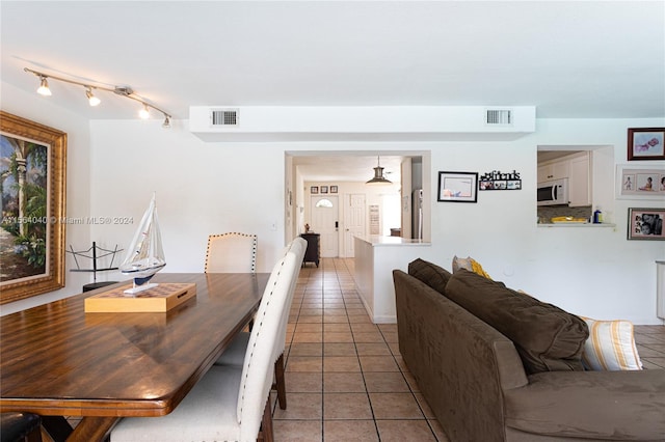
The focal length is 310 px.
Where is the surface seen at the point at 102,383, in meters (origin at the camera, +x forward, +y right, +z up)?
(0.81, -0.60, -0.42)

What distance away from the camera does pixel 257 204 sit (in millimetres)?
3666

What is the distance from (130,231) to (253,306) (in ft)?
9.45

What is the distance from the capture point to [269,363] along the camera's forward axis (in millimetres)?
1063

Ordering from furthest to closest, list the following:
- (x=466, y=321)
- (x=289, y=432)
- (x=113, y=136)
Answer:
(x=113, y=136)
(x=289, y=432)
(x=466, y=321)

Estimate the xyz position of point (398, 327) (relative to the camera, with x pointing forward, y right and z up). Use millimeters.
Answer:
(2512, 532, -859)

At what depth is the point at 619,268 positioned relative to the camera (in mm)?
3600

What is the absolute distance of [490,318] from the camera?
4.34 ft

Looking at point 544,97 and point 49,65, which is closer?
point 49,65

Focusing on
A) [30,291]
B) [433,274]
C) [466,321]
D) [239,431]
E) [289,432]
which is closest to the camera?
[239,431]

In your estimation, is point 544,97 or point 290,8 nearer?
point 290,8

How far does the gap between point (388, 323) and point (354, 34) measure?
2.83 meters

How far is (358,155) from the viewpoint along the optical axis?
3854mm

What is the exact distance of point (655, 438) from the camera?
38.5 inches

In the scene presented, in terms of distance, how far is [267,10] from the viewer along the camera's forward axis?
1724 millimetres

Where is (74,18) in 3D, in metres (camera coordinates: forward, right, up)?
(1.77, -1.47, 1.15)

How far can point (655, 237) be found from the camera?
11.6 ft

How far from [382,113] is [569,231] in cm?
258

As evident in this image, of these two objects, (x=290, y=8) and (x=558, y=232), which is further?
(x=558, y=232)

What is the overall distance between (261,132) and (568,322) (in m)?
2.94

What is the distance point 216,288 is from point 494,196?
3173 mm

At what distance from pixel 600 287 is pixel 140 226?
15.1 feet

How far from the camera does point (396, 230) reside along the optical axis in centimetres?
851
